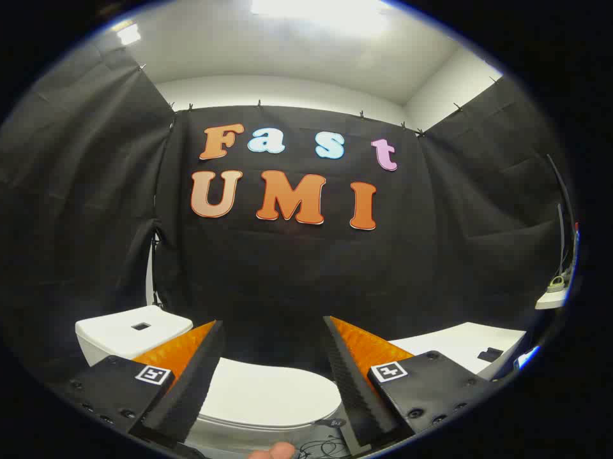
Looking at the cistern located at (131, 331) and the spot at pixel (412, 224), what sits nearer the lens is the cistern located at (131, 331).
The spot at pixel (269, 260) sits 112.4 cm from the camera.
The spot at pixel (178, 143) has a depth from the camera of 123.3 cm.
